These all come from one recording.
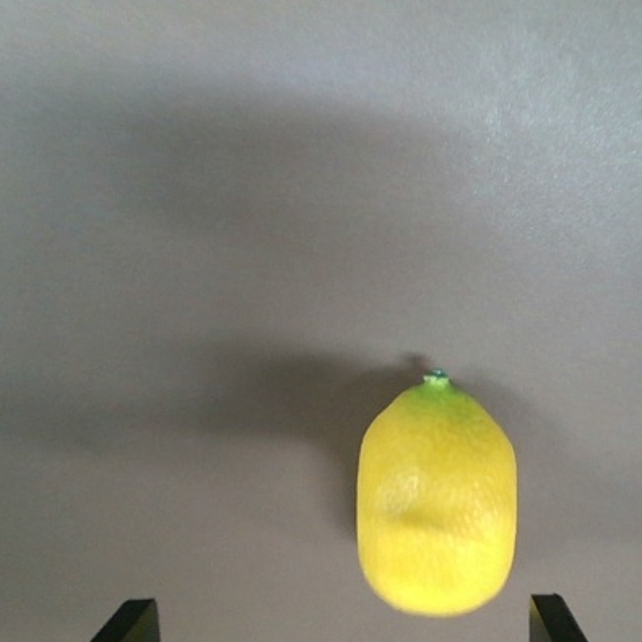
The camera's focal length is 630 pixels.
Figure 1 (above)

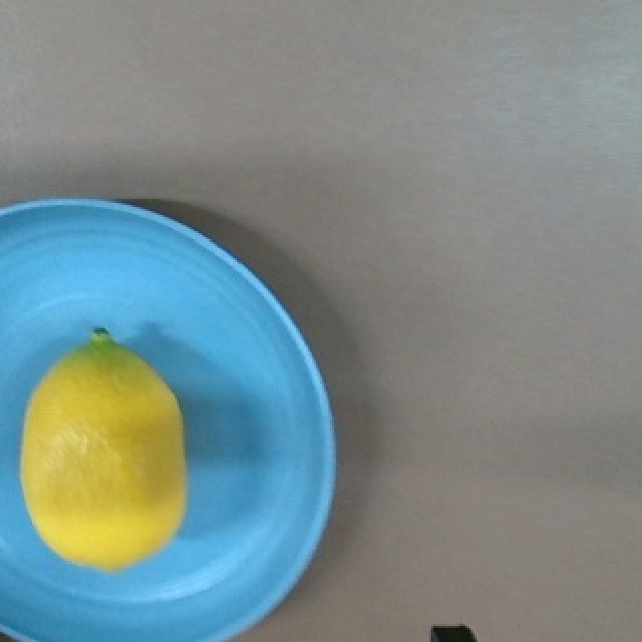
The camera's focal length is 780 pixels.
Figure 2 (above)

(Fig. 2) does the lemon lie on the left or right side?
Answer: left
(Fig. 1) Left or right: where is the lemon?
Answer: right
